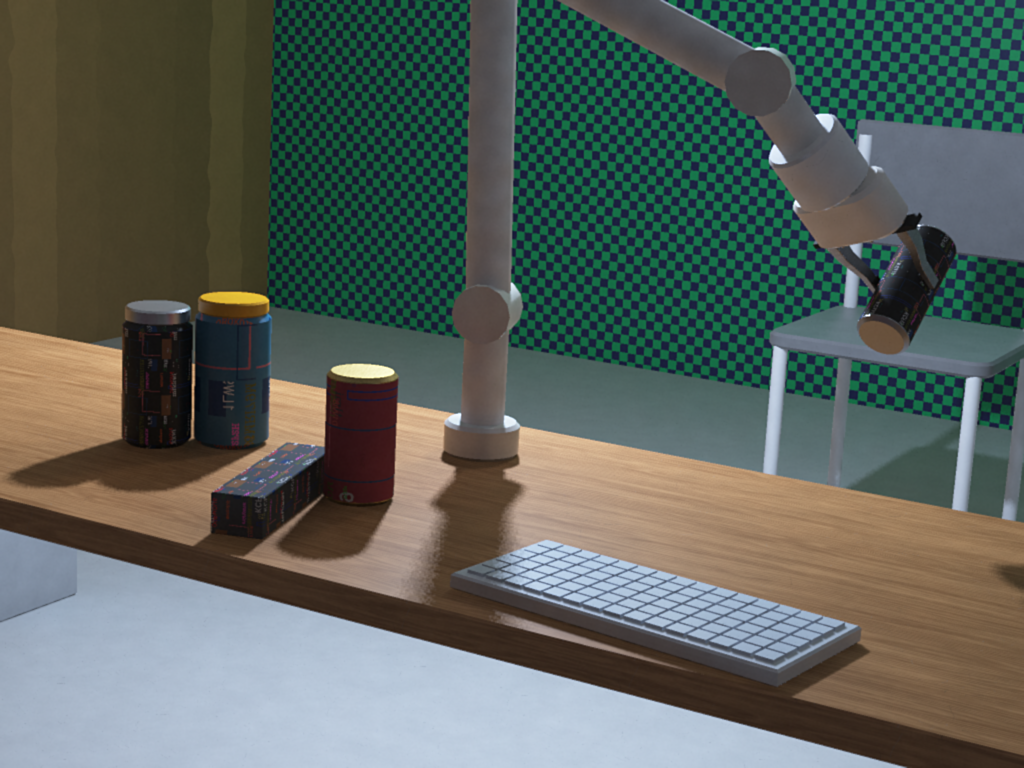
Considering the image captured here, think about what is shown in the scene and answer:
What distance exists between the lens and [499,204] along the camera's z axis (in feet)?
6.06

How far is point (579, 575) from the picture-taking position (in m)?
1.50

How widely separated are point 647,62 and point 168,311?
11.677 ft

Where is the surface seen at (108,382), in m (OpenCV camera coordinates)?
(-0.466, -0.002, 2.147)

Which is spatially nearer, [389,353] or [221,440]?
[221,440]

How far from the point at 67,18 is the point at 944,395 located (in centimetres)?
258.1

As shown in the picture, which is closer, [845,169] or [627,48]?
[845,169]

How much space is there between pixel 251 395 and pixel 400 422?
214 millimetres

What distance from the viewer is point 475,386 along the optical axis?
6.189ft

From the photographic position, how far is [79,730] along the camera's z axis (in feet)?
8.91

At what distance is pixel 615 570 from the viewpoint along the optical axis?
4.975 ft

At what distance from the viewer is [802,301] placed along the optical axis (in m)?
5.11

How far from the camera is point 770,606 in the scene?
1449 millimetres

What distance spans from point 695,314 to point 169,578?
2281 millimetres

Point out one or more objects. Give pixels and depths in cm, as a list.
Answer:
- keyboard [660, 611]: 142.5 cm
- jar [232, 370]: 186.1 cm

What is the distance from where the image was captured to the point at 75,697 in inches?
111.57

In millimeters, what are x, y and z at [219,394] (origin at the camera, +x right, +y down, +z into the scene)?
(-294, 11, 1867)

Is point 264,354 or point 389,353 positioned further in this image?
point 389,353
